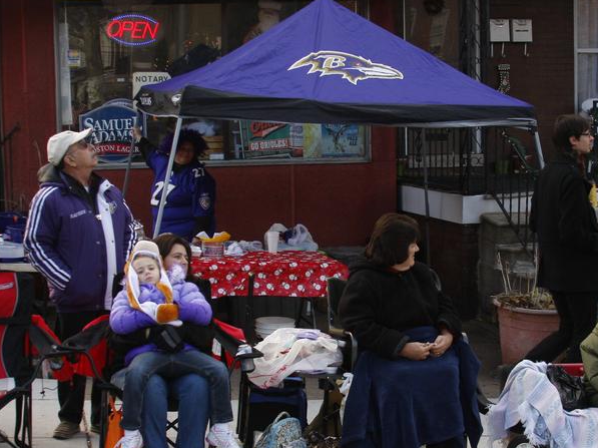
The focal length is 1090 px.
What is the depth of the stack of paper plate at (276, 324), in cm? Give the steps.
Edges: (255, 333), (294, 319)
Actual size ≈ 32.7 cm
Size in the image = √((294 - 255)² + (333 - 319)²) = 41 px
Depth = focal length · actual size / size in the image = 1090 · 32.7 / 41 = 869.3 cm
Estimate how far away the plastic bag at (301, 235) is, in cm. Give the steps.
Edges: (279, 246), (319, 246)
Actual size ≈ 33.8 cm
Size in the image = 319 - 279 = 40 px
Depth = focal length · actual size / size in the image = 1090 · 33.8 / 40 = 921.0 cm
